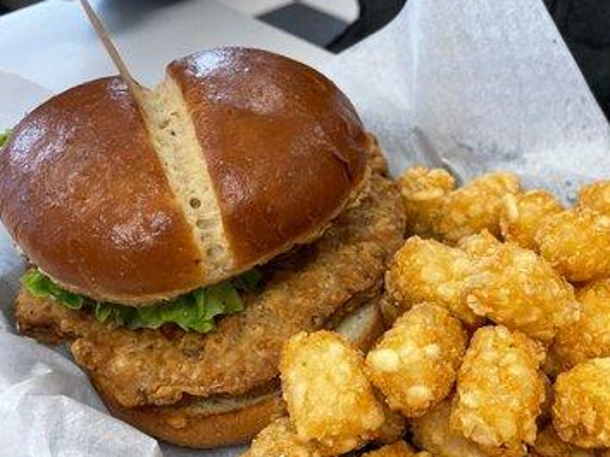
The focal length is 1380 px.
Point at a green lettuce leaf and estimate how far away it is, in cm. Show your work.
Position in the image: (155, 314)
Edges: (23, 285), (243, 306)
Apparent span = sqrt((243 - 23)**2 + (306 - 285)**2) = 221 px
Physical span ~ 5.9 cm
Distance = focal length * physical span / apparent span = 1380 * 5.9 / 221 = 36.8 cm
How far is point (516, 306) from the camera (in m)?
0.349
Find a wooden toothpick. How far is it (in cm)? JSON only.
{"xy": [107, 42], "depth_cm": 35.7}
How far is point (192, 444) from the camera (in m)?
0.373
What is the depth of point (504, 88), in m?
0.445
